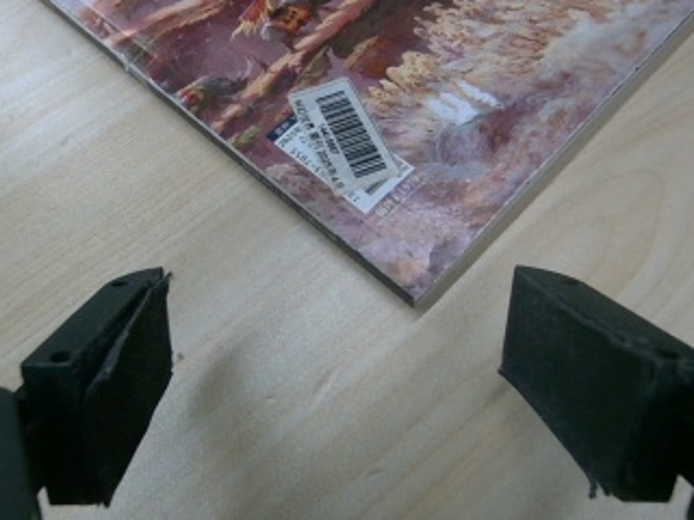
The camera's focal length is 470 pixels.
Which is more close to camera, the surface at (x=430, y=92) or the surface at (x=103, y=44)?
Answer: the surface at (x=430, y=92)
Could you estimate how far the surface at (x=588, y=196) is from the camera, in mm? A rough figure will do.
Answer: 133 millimeters
how much further is the surface at (x=27, y=68) than the surface at (x=270, y=280) from the cam
I need it in mm. A rough figure will do.
Answer: 38 millimeters
Tell me the distance from the viewpoint to the surface at (x=369, y=191). I need it in mm. A rough figure will do.
Answer: 127 millimeters
i need the depth for the surface at (x=575, y=404)
I need it in mm. A rough figure will do.
Answer: 77 millimeters
How far is the surface at (x=270, y=280) located from the surface at (x=103, y=44), in mm? A rough figure will do.
Answer: 116 millimeters
